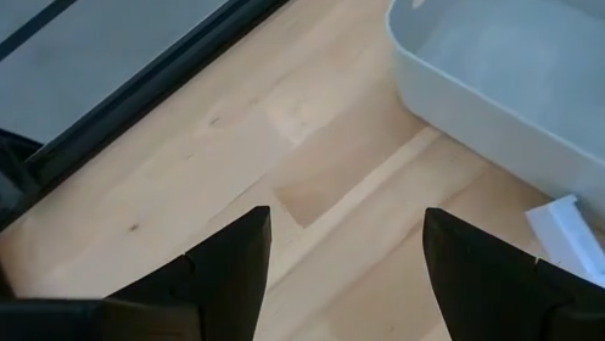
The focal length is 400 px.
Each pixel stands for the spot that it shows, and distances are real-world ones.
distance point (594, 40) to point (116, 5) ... 1592 millimeters
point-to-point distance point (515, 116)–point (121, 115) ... 261 millimeters
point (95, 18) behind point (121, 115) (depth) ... 1166 millimeters
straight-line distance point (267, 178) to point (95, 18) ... 1517 millimeters
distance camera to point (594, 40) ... 254 millimeters
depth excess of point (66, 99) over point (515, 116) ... 1211 millimeters
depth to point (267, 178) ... 274 millimeters
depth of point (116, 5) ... 1459 millimeters
